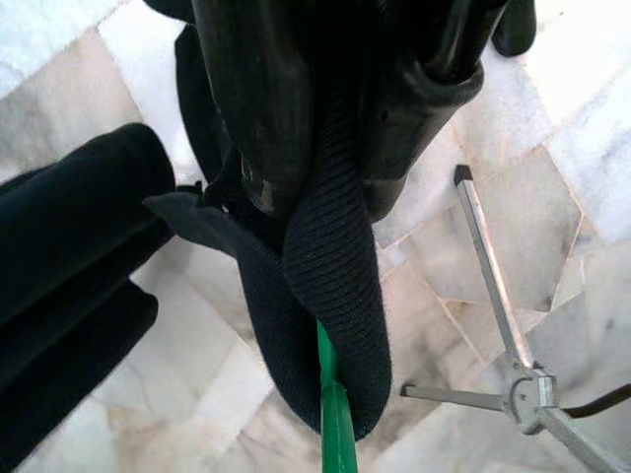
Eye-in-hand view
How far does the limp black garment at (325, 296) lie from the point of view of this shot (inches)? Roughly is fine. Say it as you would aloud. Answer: Three inches
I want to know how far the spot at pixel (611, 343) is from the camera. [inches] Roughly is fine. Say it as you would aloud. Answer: Thirty-one inches
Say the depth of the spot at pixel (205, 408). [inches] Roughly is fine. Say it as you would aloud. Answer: Thirty-one inches
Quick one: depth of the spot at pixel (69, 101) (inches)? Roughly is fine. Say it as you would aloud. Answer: Twenty-four inches
